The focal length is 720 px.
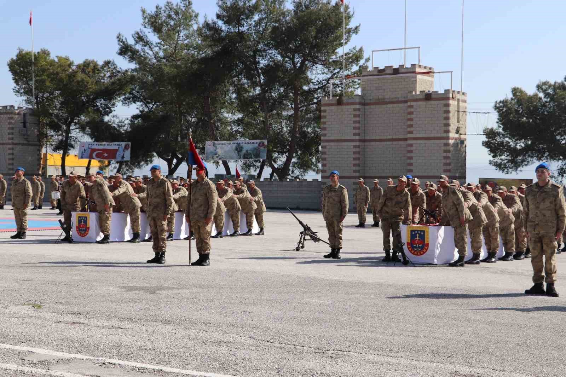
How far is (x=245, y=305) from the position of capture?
31.4ft

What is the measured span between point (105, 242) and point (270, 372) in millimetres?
13639

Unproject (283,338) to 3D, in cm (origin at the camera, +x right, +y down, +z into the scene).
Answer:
(1, 158, 759)

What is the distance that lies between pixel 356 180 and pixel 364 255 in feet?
82.8

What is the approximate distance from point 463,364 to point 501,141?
42.8m

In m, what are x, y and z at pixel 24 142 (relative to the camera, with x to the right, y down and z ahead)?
(-19.76, -3.53, 55.34)

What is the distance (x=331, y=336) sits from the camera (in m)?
7.68

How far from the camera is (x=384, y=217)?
1588 cm

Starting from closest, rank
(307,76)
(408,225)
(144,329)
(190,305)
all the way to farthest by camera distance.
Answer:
(144,329), (190,305), (408,225), (307,76)

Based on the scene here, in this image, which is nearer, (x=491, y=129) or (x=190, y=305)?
(x=190, y=305)

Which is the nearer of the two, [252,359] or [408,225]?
[252,359]

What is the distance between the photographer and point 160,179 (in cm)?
1509

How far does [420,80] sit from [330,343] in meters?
36.3

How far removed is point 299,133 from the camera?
176 ft

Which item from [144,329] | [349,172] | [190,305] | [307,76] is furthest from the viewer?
[307,76]

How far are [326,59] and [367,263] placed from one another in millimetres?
36979

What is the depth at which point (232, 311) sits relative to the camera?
29.8 feet

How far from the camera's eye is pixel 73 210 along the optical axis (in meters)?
20.0

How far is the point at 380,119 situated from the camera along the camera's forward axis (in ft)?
139

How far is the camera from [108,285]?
11172mm

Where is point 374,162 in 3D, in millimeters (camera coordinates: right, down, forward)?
(5382, -1551, 42594)

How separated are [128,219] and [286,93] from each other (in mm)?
33582
